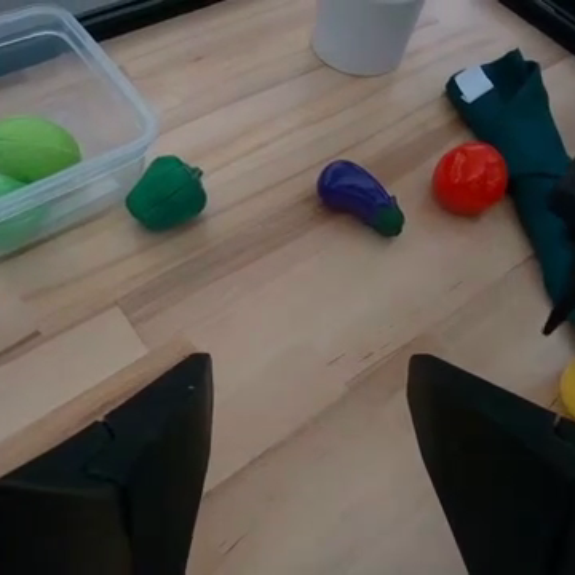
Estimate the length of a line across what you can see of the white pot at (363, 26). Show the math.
Real span: about 8.9 cm
Edges: (313, 37), (409, 37)
Span in the image = 409 - 313 = 96 px
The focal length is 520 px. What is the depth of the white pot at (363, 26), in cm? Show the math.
Distance from the camera = focal length * real span / span in the image = 520 * 8.9 / 96 = 48.2 cm
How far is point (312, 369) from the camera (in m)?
0.343
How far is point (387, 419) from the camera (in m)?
0.332
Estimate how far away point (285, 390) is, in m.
0.334
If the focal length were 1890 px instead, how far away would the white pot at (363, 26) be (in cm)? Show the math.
Distance from the camera = focal length * real span / span in the image = 1890 * 8.9 / 96 = 175.2 cm
